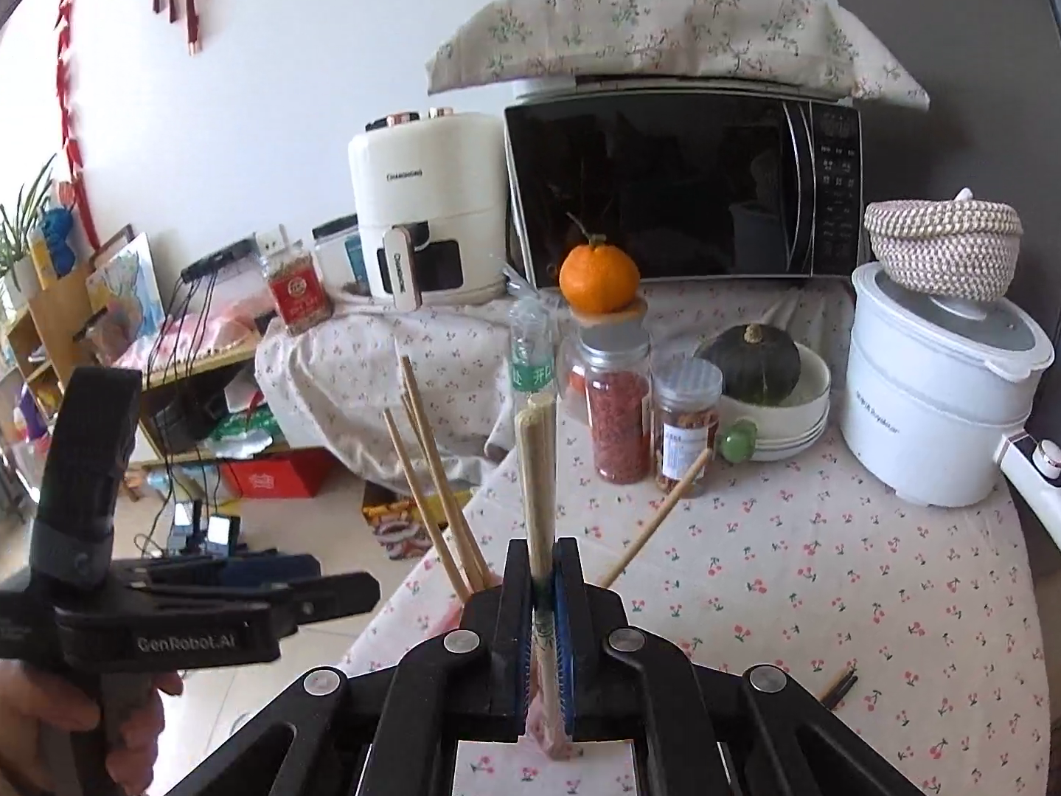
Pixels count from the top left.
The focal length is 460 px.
With pixel columns counted from the left edge, is the centre column minus the microwave at (708, 178)'s column positive or negative? negative
Which side of the image centre is crowded by the microwave at (708, 178), left or right? right
